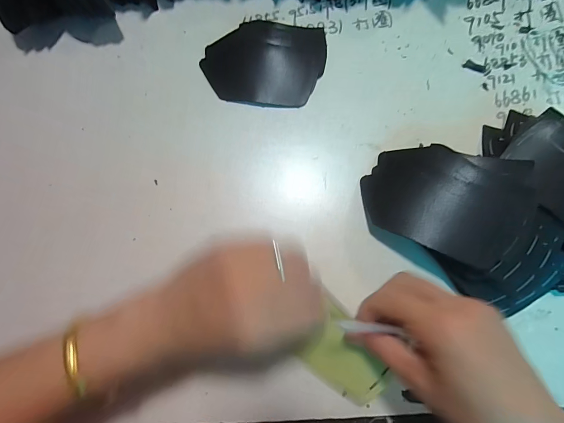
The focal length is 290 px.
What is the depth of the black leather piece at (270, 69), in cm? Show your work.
Opposite edges: (199, 63), (326, 63)
Actual span ≈ 14.9 cm
Apparent span = 326 - 199 = 127 px
Distance from the camera = focal length * actual span / apparent span = 290 * 14.9 / 127 = 34.0 cm
